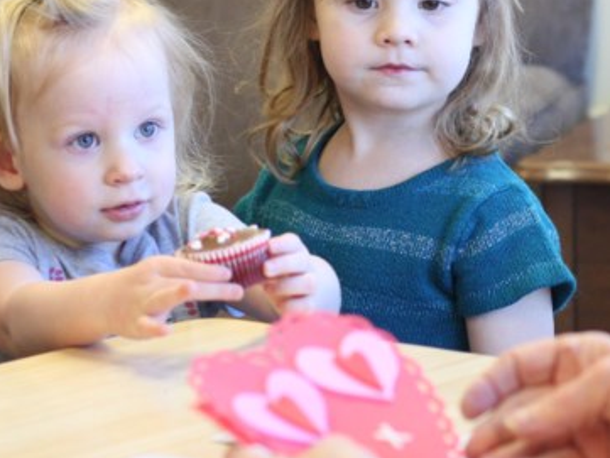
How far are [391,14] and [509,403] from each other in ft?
2.80

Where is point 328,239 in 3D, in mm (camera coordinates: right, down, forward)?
(27, 11, 2259)

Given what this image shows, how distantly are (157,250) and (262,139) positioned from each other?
31 centimetres

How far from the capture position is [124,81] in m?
1.98

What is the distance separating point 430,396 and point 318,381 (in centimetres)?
8

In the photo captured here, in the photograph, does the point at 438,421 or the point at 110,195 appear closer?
the point at 438,421

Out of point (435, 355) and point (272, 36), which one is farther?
point (272, 36)

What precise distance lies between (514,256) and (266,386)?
942mm

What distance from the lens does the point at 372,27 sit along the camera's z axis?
218cm

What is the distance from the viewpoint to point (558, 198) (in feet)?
11.3

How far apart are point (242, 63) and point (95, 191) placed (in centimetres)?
222

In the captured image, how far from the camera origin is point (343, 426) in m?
1.31

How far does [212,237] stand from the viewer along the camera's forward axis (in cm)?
177

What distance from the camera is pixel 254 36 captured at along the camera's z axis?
13.5 feet

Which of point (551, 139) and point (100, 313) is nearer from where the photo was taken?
point (100, 313)

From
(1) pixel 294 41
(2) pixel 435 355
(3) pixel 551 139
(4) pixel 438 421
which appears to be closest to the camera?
(4) pixel 438 421

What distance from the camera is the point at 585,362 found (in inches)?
54.2

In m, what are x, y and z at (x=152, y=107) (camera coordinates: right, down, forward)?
(-0.15, -0.12, 2.00)

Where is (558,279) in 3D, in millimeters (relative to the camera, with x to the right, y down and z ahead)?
(277, 56, 2184)

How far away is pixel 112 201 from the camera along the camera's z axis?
200cm

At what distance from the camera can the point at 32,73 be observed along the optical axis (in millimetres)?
1995

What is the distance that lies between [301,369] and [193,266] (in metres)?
0.44

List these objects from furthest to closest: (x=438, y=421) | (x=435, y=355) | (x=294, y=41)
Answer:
1. (x=294, y=41)
2. (x=435, y=355)
3. (x=438, y=421)
